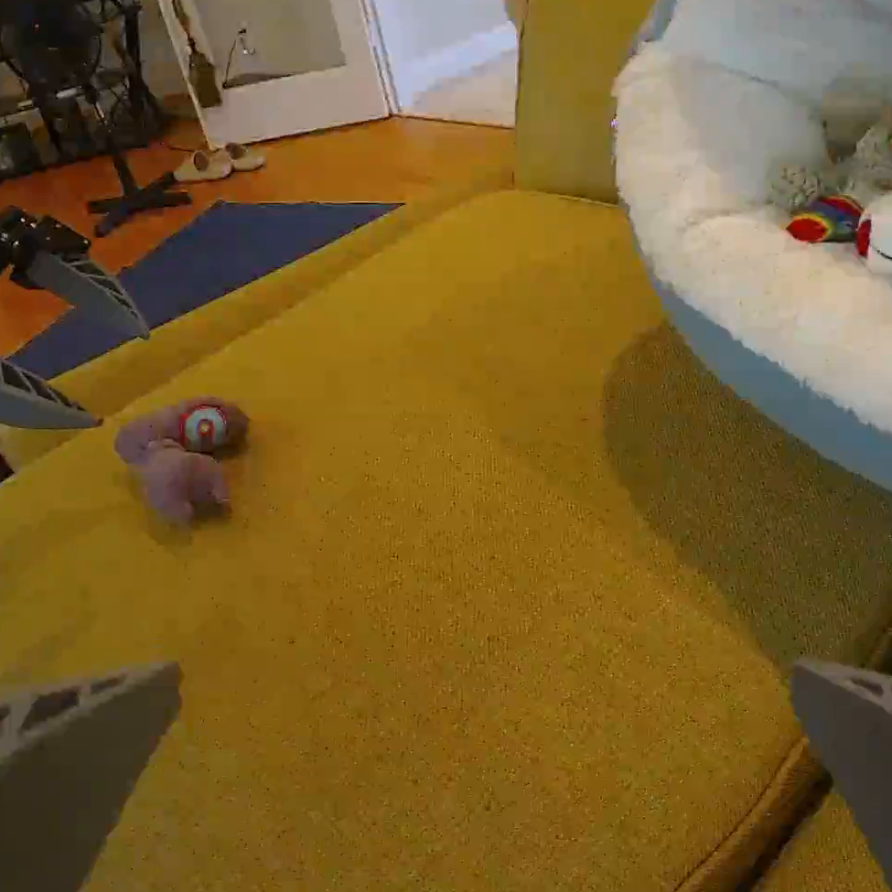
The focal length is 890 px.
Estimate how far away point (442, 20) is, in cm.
368.1
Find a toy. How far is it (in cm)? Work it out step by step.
Position in the image: (171, 446)
Edge pixels: (138, 478), (244, 441)
Size in the image = √((244 - 138)² + (478 - 441)²) = 112 px
Actual size ≈ 7.6 cm
Depth = focal length · actual size / size in the image = 890 · 7.6 / 112 = 60.4 cm
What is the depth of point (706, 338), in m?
0.43
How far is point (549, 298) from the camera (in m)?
0.67
